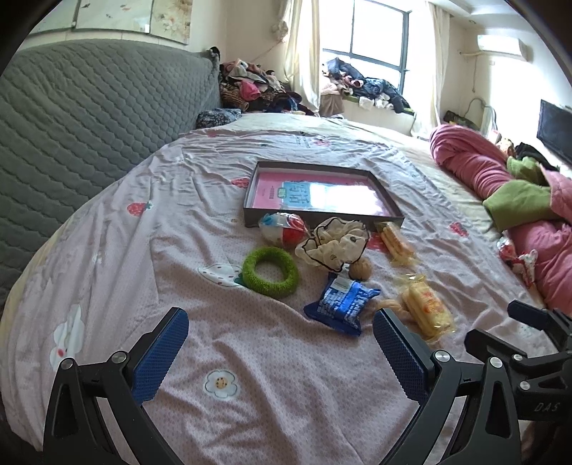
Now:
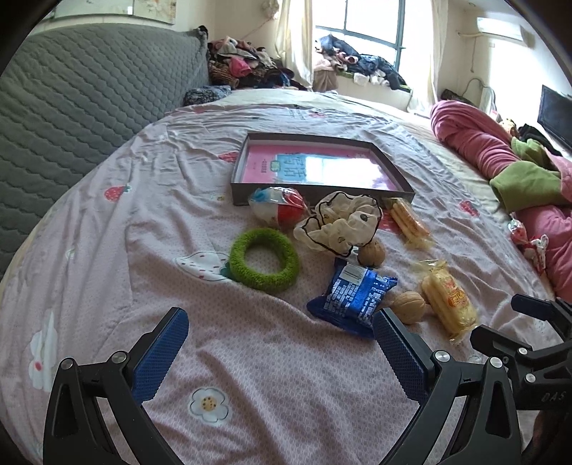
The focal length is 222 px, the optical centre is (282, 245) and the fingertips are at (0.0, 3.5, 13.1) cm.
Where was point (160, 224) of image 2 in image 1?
[182, 239]
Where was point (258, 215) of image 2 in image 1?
[266, 236]
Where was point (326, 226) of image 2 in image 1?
[322, 246]
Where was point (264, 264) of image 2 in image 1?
[271, 276]
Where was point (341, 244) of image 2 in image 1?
[333, 261]
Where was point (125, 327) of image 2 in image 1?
[152, 321]
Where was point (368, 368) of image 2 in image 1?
[351, 359]
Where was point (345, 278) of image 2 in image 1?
[335, 288]
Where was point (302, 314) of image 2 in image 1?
[300, 315]
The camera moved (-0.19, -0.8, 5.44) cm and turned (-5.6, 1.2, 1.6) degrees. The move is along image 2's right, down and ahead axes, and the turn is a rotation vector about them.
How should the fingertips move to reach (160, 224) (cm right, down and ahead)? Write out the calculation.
Same point in image 1: (182, 239)
Lens distortion: too large to triangulate
Estimated depth ≈ 26.8 cm
Right of the camera ≈ -16.6 cm
Down from the camera ≈ -2.9 cm
Offset = (right, down, depth) − fingertips = (-16.6, -2.9, 26.8) − (0.0, 3.5, 13.1) = (-16.6, -6.4, 13.7) cm
Would the fingertips close on that exact spot? no
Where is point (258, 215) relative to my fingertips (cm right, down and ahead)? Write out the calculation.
Same point in image 1: (266, 236)
Lens distortion: small
With the camera's turn undone = (266, 236) rotated by (5.6, -1.2, -1.6) degrees = (261, 215)
Shift in x = 261 − 258 = 3 px, too small to triangulate
Estimated depth ≈ 27.6 cm
Right of the camera = (x − centre x) × depth / focal length = (258 − 282) × 27.6 / 222 = -3.0 cm
Down from the camera = (y − centre y) × depth / focal length = (215 − 245) × 27.6 / 222 = -3.7 cm
Offset = (right, down, depth) − fingertips = (-3.0, -3.7, 27.6) − (0.0, 3.5, 13.1) = (-3.0, -7.2, 14.5) cm
Would the fingertips close on that exact spot? no
